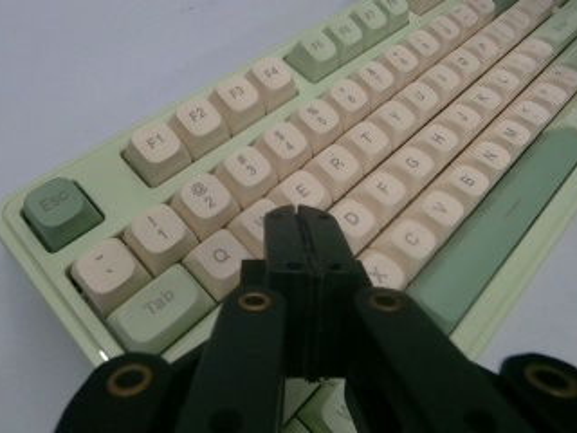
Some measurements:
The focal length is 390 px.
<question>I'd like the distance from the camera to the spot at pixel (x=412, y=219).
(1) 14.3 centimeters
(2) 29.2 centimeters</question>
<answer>1</answer>
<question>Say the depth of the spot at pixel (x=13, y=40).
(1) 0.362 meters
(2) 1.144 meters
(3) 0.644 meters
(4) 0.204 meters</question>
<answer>4</answer>
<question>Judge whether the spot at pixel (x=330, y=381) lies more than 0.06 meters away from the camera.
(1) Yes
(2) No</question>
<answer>1</answer>
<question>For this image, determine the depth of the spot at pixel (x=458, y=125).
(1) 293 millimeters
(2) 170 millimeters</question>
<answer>2</answer>
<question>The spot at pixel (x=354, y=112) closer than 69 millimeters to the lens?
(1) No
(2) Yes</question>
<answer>1</answer>
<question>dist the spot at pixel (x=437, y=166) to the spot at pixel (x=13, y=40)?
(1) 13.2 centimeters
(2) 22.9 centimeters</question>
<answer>2</answer>
